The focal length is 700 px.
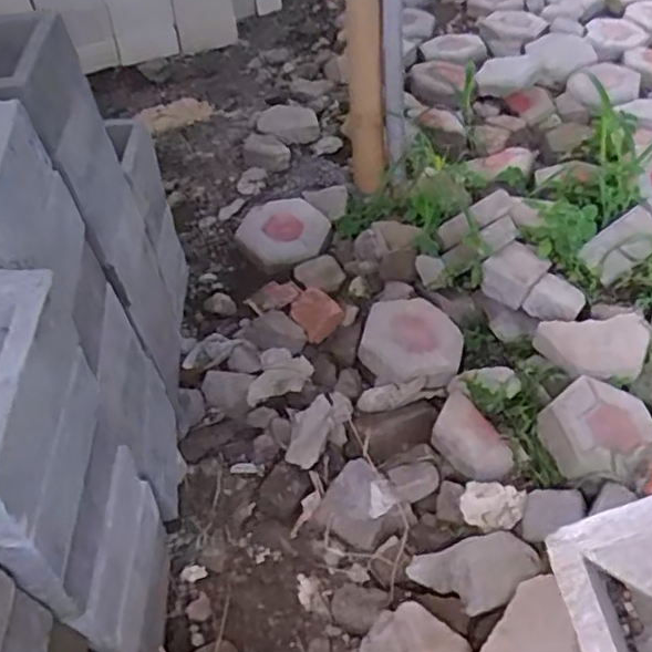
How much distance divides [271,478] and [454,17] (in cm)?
207.0

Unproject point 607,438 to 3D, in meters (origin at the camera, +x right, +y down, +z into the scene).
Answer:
(0.485, 0.194, 1.215)

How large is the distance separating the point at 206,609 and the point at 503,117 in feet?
5.106

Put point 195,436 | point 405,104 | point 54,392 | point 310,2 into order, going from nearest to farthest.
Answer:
point 54,392 → point 195,436 → point 405,104 → point 310,2

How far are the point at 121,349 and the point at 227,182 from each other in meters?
0.859

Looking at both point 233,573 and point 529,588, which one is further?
point 233,573

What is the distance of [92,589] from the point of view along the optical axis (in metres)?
0.701

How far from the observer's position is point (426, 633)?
991mm

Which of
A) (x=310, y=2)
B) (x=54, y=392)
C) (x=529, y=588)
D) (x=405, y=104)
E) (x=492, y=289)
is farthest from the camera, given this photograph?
(x=310, y=2)

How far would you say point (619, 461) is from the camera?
118.3 centimetres

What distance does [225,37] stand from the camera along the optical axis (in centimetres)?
236.0

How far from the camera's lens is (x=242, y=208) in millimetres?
1686

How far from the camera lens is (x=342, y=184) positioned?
5.784 feet

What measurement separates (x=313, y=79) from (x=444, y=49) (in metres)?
0.461

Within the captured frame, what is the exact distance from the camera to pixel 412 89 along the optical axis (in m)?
1.984

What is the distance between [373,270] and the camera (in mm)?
1526

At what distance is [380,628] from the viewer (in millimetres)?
1005

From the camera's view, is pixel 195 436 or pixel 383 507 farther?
pixel 195 436

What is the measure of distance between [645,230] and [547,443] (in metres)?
0.645

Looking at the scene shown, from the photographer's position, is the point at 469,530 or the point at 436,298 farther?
the point at 436,298

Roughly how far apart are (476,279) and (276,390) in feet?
1.575

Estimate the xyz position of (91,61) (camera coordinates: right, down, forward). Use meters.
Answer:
(-0.686, -0.774, 2.041)

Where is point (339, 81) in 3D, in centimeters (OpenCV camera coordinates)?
(4.2, -76.5, 217.4)
